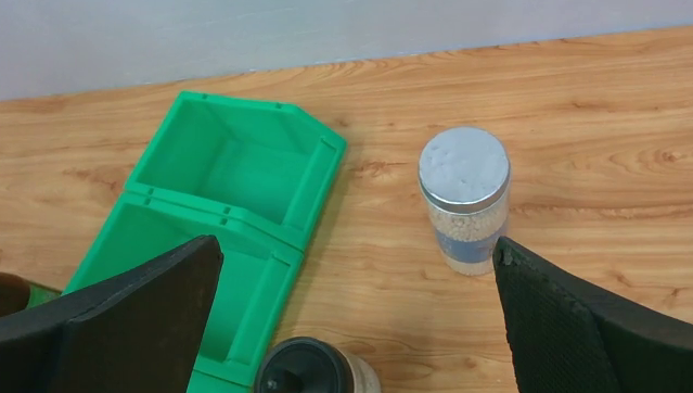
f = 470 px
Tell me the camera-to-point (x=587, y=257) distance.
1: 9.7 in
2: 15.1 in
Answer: 2
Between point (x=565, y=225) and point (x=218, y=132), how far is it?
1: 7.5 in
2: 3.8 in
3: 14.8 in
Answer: 3
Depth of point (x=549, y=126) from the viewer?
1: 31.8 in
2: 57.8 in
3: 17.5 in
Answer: 3
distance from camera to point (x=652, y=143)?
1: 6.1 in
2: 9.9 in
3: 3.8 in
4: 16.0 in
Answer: 4
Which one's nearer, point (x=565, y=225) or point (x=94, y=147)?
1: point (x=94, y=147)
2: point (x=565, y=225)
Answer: 2
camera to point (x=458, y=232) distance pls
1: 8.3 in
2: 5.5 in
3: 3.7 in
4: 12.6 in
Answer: 4
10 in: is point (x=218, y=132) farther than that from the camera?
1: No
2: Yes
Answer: 2
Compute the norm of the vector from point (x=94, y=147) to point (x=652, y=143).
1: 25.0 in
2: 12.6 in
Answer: 1
